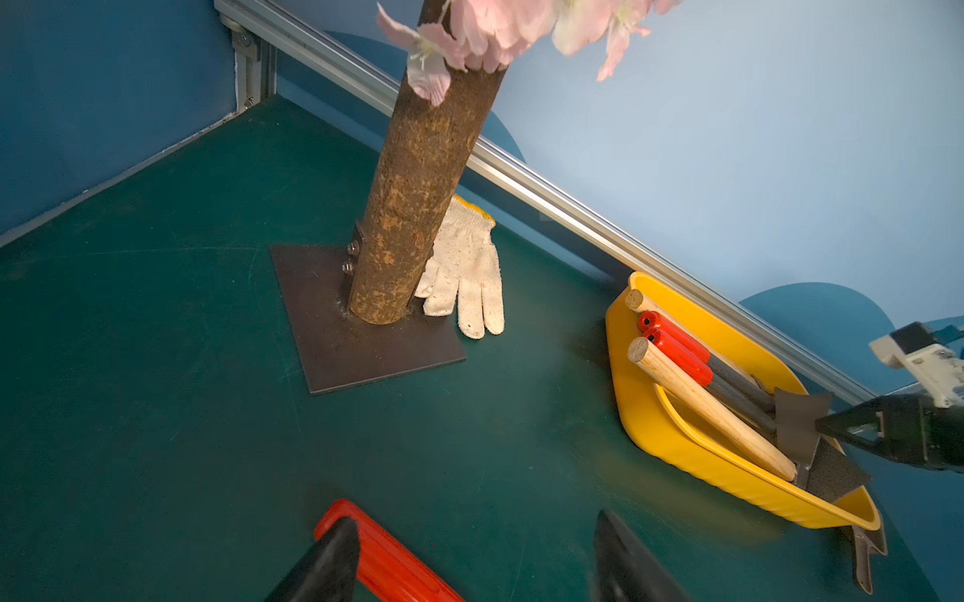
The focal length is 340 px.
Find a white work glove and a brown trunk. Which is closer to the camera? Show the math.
White work glove: pixel (463, 264), depth ≈ 39.2 cm
Brown trunk: pixel (433, 134), depth ≈ 18.7 cm
Comparison: 18.7 < 39.2
Answer: brown trunk
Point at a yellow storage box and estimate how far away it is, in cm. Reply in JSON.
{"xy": [660, 423], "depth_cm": 31.7}
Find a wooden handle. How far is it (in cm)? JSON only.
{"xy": [647, 356], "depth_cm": 28.5}
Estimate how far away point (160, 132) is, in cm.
33.6
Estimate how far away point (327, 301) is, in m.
0.287
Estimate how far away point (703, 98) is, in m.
0.387
